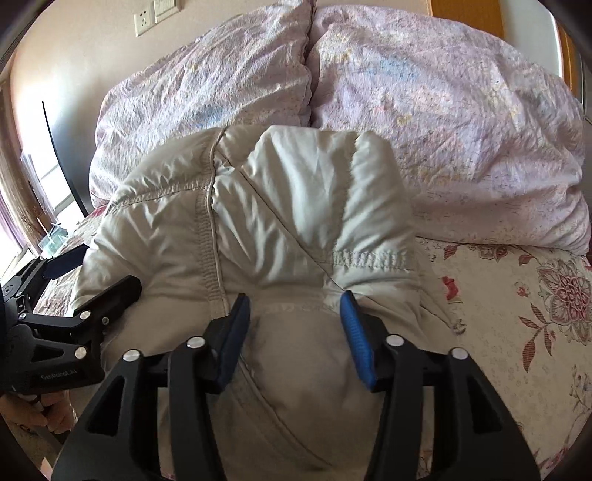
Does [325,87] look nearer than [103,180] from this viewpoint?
Yes

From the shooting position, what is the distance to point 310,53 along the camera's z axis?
239 mm

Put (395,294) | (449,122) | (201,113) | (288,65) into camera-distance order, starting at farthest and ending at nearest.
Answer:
(201,113)
(288,65)
(449,122)
(395,294)

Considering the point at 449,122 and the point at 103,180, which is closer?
the point at 449,122

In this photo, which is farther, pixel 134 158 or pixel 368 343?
pixel 134 158

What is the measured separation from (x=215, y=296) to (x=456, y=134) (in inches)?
11.34

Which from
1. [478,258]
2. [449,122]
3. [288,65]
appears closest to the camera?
[449,122]

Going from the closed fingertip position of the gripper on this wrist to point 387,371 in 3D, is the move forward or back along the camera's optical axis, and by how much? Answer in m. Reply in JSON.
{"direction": "back", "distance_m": 0.065}

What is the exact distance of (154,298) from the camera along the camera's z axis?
12.1 cm

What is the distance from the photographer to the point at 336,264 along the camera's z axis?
140 millimetres

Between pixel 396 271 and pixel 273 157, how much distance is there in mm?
112

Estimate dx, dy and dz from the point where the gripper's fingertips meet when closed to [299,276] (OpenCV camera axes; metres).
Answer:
(0.001, -0.014, 0.010)

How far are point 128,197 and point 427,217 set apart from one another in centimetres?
31.6

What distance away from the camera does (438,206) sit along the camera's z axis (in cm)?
23.5

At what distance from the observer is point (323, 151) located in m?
0.143

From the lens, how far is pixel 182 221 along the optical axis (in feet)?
0.473

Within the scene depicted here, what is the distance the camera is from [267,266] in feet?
0.459

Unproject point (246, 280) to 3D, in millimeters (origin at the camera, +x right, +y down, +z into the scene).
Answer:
(-30, 25, 139)

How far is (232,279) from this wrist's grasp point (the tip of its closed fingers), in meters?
0.043

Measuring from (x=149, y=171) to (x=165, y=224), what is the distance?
0.201 feet

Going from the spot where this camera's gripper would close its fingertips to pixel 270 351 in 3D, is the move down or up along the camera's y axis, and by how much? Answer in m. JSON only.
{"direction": "down", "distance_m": 0.020}

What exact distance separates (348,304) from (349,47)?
0.964 ft

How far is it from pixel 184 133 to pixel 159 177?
206 mm

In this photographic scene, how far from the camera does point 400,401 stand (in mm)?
48

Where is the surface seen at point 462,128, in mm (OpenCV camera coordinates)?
(190, -128, 184)

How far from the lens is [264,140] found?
16.4 cm

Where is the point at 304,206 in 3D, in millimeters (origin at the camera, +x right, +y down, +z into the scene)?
(5, -21, 142)
